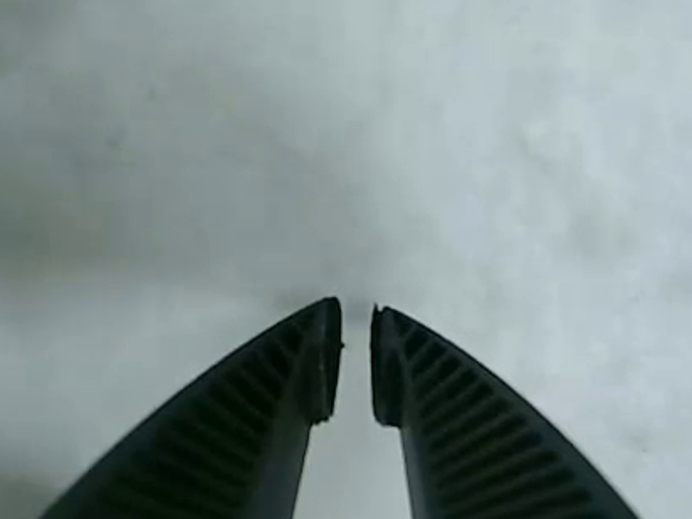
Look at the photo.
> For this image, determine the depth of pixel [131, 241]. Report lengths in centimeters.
roughly 14 centimeters
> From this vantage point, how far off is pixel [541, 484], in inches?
roughly 4 inches
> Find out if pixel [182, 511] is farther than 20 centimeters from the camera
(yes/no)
no
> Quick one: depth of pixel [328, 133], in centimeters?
roughly 13 centimeters
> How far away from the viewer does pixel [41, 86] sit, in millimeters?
roughly 127 millimeters
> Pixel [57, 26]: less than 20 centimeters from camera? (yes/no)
yes
